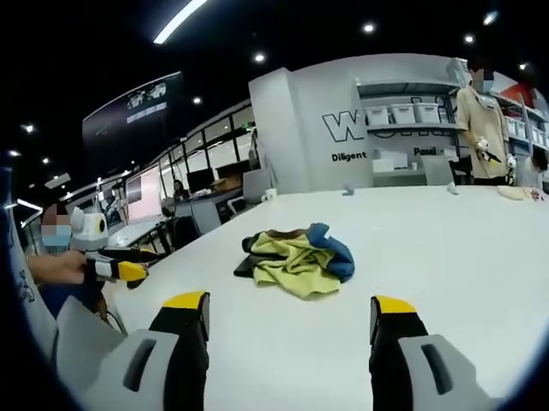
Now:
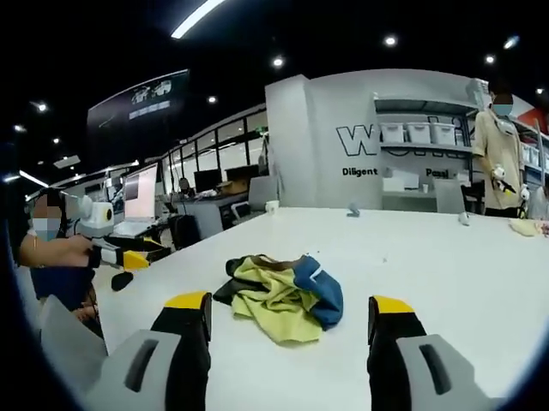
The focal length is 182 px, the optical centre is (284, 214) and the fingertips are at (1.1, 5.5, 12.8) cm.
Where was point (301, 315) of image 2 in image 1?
[319, 272]
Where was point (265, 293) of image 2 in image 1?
[283, 260]
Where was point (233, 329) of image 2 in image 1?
[258, 296]
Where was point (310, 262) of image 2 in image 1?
[320, 227]
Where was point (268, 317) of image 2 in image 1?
[290, 279]
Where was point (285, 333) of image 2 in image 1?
[308, 287]
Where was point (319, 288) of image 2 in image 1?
[332, 245]
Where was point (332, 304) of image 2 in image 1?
[346, 257]
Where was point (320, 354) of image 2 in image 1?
[339, 305]
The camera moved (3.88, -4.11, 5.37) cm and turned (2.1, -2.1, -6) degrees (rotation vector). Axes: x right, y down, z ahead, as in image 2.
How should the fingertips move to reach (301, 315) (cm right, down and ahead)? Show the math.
Match in image 1: (319, 272)
Lens distortion: too large to triangulate
Depth ~ 28.2 cm
Right of the camera ~ 3.0 cm
Down from the camera ~ 17.7 cm
From the fingertips = (right, down, depth) - fingertips = (3.0, 17.7, 28.2) - (1.1, 5.5, 12.8) = (1.9, 12.2, 15.4) cm
If I closed now, would that point be between the fingertips? no
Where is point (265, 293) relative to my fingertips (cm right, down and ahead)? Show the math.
Match in image 1: (283, 260)
Lens distortion: too large to triangulate
Depth ~ 35.0 cm
Right of the camera ~ -4.0 cm
Down from the camera ~ 16.4 cm
From the fingertips = (right, down, depth) - fingertips = (-4.0, 16.4, 35.0) - (1.1, 5.5, 12.8) = (-5.1, 10.9, 22.2) cm
If I closed now, would that point be between the fingertips? no
